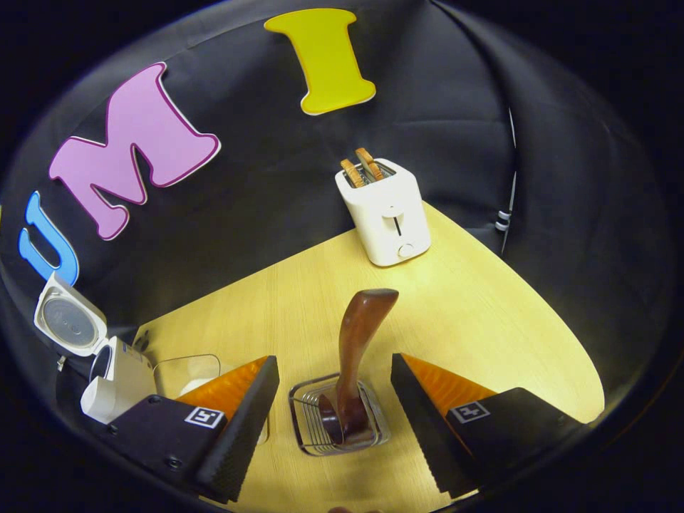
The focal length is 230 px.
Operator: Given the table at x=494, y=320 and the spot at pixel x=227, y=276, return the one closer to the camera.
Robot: The table at x=494, y=320.
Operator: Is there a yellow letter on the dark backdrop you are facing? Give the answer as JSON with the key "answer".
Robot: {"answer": "yes"}
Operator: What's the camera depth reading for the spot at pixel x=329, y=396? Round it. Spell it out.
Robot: Eighteen centimetres.
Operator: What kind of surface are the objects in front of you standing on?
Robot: A light wood-look tabletop
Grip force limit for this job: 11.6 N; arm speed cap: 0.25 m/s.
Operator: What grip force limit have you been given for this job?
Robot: 11.6 N
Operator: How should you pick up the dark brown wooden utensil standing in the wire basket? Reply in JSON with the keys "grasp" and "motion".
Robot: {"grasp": "close the jaws gently around the upright handle", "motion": "lift straight up so the wire basket is not dragged along"}
